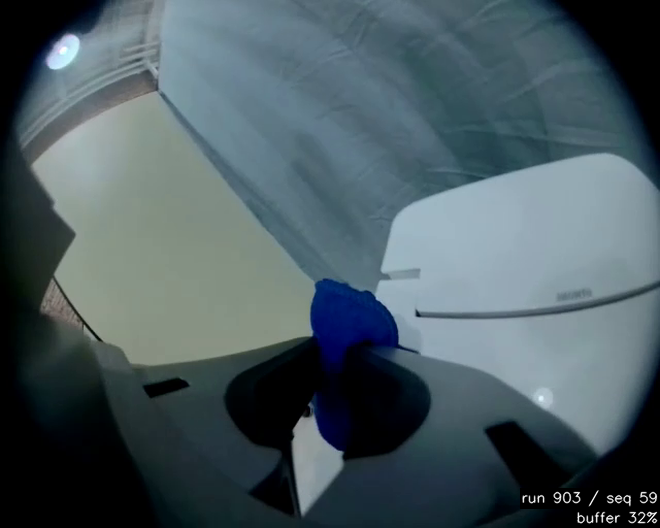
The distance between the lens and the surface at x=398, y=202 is 341mm.
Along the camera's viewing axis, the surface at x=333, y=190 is 414mm out.
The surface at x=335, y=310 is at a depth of 103mm.
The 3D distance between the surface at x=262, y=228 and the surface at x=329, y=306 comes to 726mm.
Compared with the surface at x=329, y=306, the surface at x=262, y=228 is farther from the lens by 614mm.
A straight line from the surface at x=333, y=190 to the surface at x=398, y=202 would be 180mm long.
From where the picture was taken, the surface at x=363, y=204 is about 397mm away.
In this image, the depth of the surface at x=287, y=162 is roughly 408mm.
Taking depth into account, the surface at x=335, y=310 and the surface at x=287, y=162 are 465mm apart.
